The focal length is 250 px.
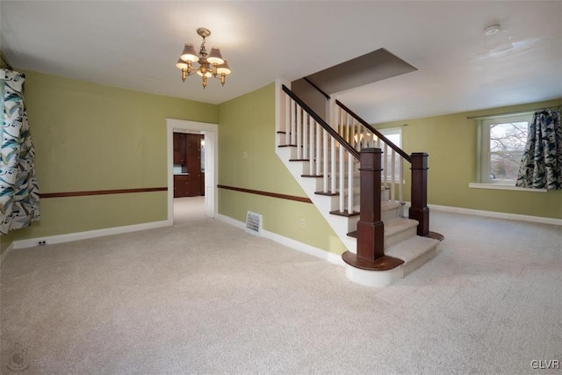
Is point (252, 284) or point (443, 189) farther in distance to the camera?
point (443, 189)

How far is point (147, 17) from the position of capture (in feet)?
6.93

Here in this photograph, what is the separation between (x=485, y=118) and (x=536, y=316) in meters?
4.89

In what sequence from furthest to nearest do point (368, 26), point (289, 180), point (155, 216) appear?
point (155, 216) → point (289, 180) → point (368, 26)

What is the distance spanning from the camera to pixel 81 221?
3793 millimetres

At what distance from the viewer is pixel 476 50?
2709mm

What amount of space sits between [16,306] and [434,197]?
7309mm

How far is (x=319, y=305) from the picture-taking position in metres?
2.03

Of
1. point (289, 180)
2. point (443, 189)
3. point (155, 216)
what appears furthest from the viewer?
point (443, 189)

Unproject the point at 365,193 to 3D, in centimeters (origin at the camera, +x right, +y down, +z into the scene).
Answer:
(84, 6, 249)

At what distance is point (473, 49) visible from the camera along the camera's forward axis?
269 cm

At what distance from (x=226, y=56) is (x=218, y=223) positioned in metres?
3.04

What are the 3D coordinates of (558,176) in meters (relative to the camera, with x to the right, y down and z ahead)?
(4.96, -0.20, 4.47)

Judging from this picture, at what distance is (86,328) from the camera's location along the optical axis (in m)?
1.72

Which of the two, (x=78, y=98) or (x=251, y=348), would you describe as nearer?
(x=251, y=348)

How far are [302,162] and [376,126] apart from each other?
4.76 m

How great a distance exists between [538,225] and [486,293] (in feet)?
12.3

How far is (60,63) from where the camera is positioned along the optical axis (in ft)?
10.2

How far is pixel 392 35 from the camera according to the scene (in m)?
2.38

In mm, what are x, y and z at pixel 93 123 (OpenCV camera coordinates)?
(-2886, -987, 3854)

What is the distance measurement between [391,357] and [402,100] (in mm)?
4577

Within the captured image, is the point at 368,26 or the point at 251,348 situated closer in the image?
the point at 251,348

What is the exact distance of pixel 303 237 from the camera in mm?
3377
